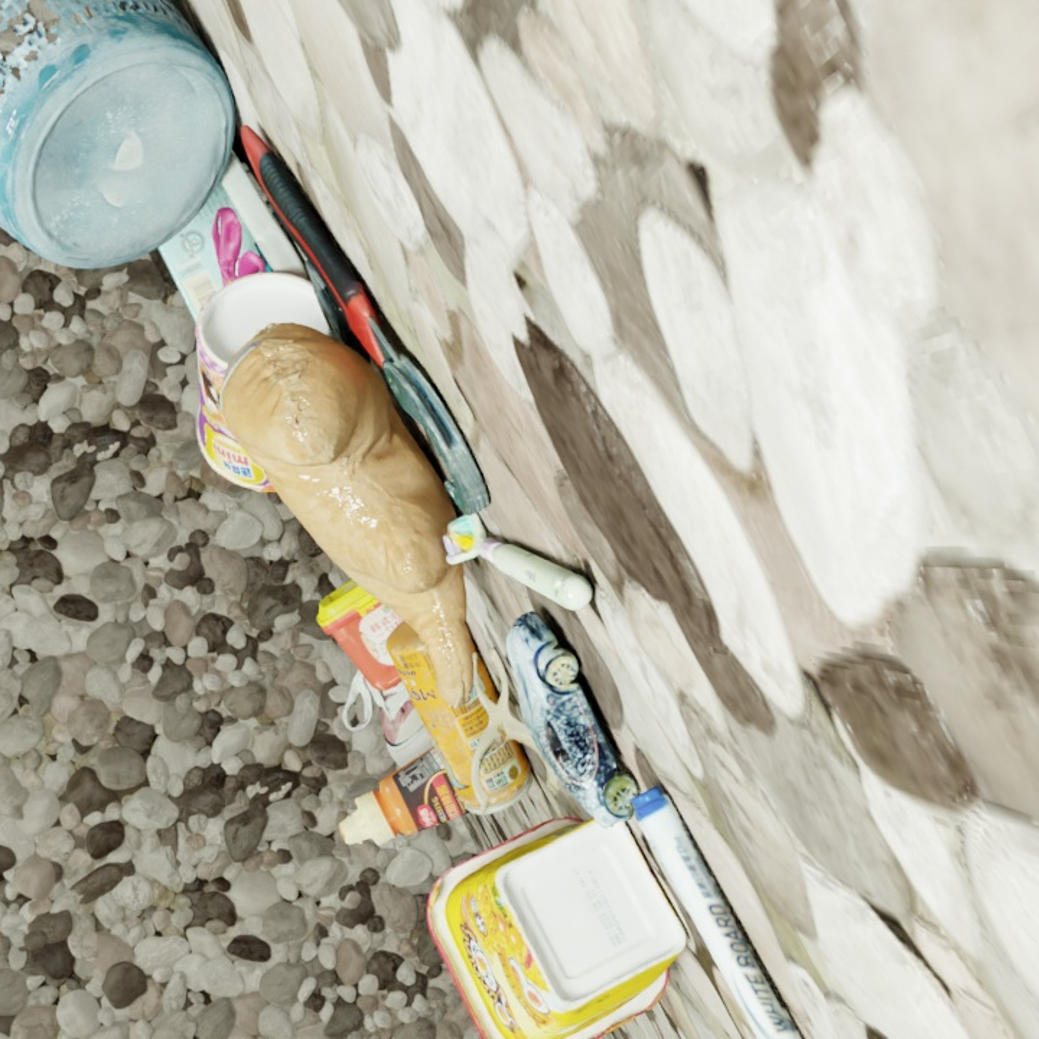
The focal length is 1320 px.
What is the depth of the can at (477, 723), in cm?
94.7
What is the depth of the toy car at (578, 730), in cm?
59.9
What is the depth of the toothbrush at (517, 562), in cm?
56.6
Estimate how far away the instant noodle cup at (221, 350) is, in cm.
81.1
